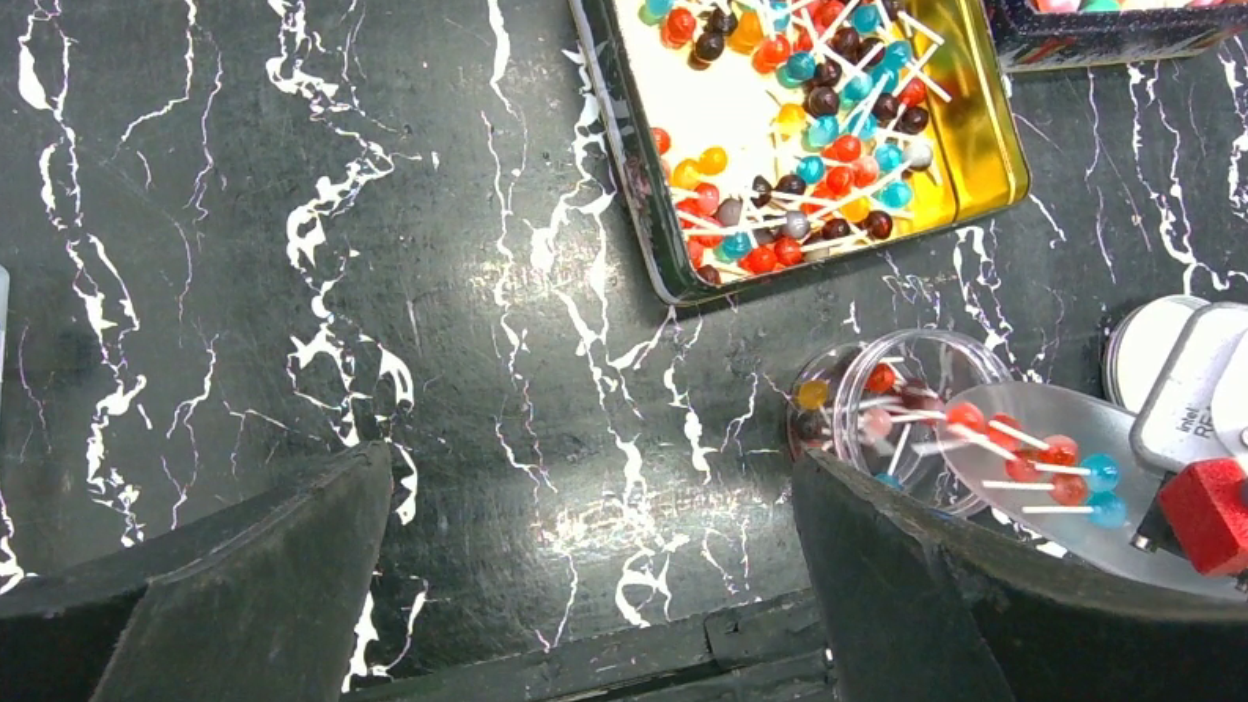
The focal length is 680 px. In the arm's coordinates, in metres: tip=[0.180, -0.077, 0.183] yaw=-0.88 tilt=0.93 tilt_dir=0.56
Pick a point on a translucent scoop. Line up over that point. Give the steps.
Translucent scoop: pixel (1055, 411)
Spot straight below the gripper: (528, 429)
Offset right in the picture ≈ 0.201 m
Offset up in the picture ≈ 0.011 m
Picture right, in the arm's axes = (cos(yaw), sin(yaw)) = (cos(-0.88), sin(-0.88)) = (0.637, -0.771)
Picture up, in the arm's axes = (-sin(yaw), cos(yaw)) = (0.771, 0.637)
Move = offset right × picture right + offset up × picture up = 0.201 × (0.637, -0.771) + 0.011 × (0.771, 0.637) = (0.137, -0.148) m
Goal = tip + move = (0.180, -0.077) + (0.137, -0.148) = (0.317, -0.225) m
Distance to move = √(0.137² + (-0.148)²) = 0.202 m
Lined up already (within 0.02 m)? 0.202 ≥ 0.02, so no
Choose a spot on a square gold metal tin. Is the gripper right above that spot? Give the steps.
Square gold metal tin: pixel (981, 159)
Spot straight below the gripper: (528, 429)
Offset right in the picture ≈ 0.215 m
Offset up in the picture ≈ 0.131 m
Picture right, in the arm's axes = (cos(yaw), sin(yaw)) = (cos(-0.88), sin(-0.88)) = (0.637, -0.771)
Picture up, in the arm's axes = (-sin(yaw), cos(yaw)) = (0.771, 0.637)
Move = offset right × picture right + offset up × picture up = 0.215 × (0.637, -0.771) + 0.131 × (0.771, 0.637) = (0.238, -0.082) m
Goal = tip + move = (0.180, -0.077) + (0.238, -0.082) = (0.418, -0.159) m
Distance to move = √(0.238² + (-0.082)²) = 0.252 m
Lined up (within 0.02 m)? 0.252 ≥ 0.02, so no
